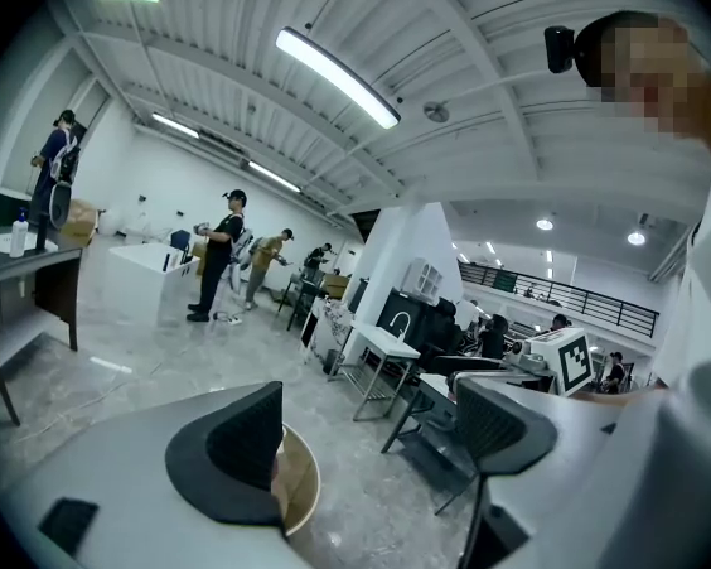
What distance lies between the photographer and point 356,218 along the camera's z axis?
4.598 m

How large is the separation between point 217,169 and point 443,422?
6.361 metres

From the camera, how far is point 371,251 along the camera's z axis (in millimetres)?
3300

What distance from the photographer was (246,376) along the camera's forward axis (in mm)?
1582

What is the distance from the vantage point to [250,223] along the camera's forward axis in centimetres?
463.7

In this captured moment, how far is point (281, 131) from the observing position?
8.452ft

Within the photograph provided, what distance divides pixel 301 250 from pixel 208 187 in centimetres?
298.3

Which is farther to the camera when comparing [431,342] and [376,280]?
[376,280]

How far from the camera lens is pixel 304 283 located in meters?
3.198

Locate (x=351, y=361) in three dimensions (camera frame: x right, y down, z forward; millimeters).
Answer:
(-69, 1034, 2459)

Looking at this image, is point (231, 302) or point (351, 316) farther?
point (231, 302)

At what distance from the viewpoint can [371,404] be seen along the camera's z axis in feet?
6.370

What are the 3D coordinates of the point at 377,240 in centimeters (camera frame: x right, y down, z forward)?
(37.9, -77.6, 328.3)

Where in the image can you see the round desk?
(299, 478)

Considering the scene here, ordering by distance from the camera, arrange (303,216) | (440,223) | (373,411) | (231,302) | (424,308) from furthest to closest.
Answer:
(303,216)
(440,223)
(231,302)
(424,308)
(373,411)

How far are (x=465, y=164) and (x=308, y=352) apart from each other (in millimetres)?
2953

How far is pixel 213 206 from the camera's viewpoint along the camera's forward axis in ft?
13.412

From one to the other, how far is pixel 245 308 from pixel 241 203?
1.928 m
